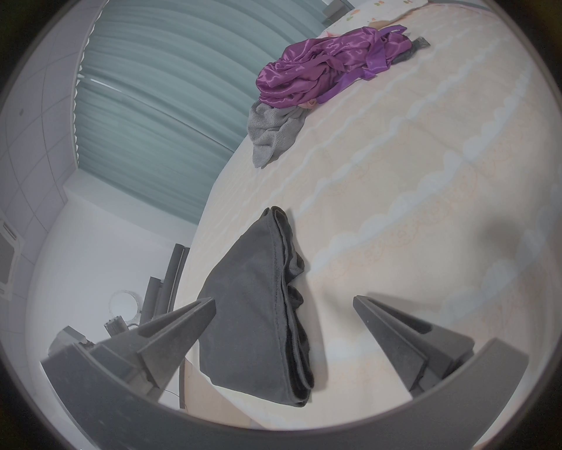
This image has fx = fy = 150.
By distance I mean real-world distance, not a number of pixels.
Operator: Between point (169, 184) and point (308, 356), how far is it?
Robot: approximately 243.5 cm
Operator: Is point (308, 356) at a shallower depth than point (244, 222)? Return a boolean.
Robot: true
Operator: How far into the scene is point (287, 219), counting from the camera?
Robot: approximately 20.3 cm
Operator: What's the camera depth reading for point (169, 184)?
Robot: approximately 181.4 cm
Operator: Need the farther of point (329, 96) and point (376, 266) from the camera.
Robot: point (329, 96)
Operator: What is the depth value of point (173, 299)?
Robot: approximately 176.3 cm
